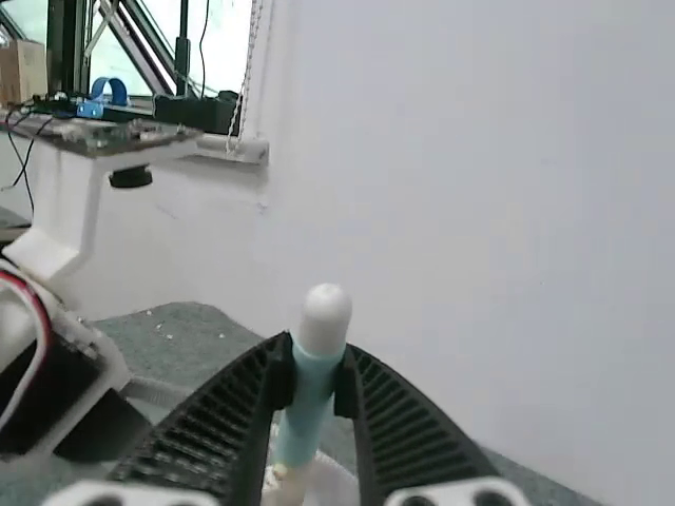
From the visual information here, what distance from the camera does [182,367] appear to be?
1.737 ft

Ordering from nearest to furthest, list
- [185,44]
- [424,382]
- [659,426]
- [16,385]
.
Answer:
[16,385]
[659,426]
[424,382]
[185,44]

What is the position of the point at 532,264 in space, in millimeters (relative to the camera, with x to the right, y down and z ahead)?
(175, 10, 453)

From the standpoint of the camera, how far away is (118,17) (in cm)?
115.6

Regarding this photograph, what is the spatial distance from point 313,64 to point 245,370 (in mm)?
533

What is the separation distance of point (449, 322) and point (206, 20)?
2.338 ft

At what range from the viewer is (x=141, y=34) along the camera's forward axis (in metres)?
1.137

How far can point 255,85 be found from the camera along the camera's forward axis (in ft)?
2.084

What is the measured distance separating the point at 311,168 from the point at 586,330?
13.93 inches

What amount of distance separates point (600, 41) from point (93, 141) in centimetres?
41.1

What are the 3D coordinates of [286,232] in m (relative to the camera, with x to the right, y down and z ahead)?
(-0.081, -0.028, 0.628)

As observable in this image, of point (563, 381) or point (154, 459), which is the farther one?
point (563, 381)

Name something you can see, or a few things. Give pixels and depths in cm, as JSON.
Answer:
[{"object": "pen", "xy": [315, 347], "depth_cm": 11.8}]

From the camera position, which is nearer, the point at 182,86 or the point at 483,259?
the point at 483,259

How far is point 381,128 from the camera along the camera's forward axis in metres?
0.530

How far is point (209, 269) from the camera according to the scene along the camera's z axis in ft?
2.374

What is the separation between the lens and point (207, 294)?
73.2 centimetres

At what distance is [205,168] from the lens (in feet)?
2.318
